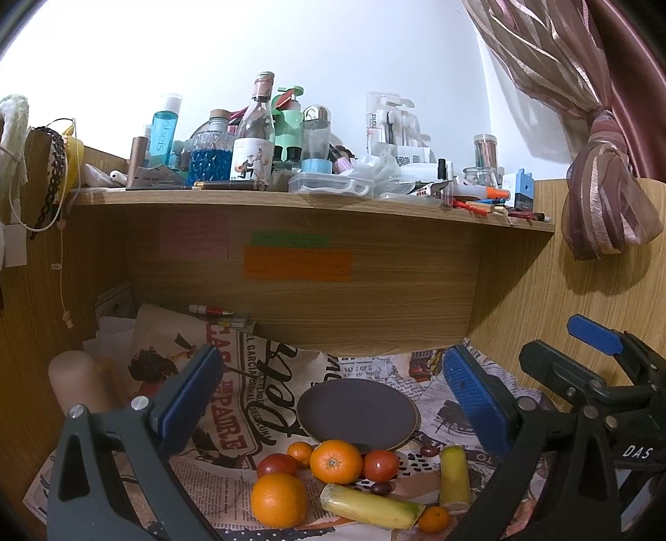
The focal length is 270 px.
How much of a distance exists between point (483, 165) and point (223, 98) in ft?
1.818

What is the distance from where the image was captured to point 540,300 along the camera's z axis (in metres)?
0.378

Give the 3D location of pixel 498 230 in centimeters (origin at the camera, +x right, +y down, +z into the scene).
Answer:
(36.3, -8.8, 49.6)

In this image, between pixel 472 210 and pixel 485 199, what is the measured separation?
0.059m

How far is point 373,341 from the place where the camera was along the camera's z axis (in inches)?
21.90

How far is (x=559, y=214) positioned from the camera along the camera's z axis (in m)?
0.328

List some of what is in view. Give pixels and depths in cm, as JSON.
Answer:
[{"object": "cluttered shelf", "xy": [312, 203], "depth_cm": 26.8}, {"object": "empty dark plate", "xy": [359, 413], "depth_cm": 39.8}, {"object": "desk", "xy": [497, 294], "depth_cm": 49.9}, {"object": "tomato", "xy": [379, 465], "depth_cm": 25.3}]

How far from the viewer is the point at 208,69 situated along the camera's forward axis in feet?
1.306

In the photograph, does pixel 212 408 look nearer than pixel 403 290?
Yes

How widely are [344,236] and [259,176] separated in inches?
9.77

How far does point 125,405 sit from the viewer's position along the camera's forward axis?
285 mm

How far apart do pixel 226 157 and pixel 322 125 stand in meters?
0.157

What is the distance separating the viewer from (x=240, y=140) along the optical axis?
274 mm

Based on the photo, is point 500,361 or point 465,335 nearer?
point 500,361

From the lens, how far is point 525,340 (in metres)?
0.404

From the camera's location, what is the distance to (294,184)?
0.258m

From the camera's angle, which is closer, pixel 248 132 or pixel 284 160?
pixel 248 132

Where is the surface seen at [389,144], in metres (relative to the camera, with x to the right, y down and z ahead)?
(0.100, -0.226, 0.431)
